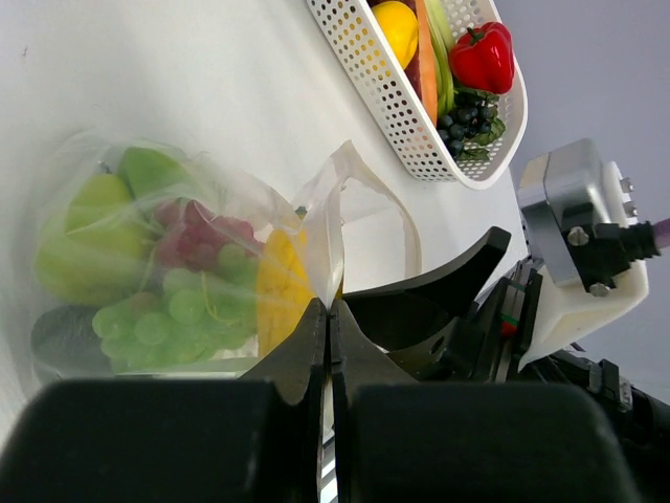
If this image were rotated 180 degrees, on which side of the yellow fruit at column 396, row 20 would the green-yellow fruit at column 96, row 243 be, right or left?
right
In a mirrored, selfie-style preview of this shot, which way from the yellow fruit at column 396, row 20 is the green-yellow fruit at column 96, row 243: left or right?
right
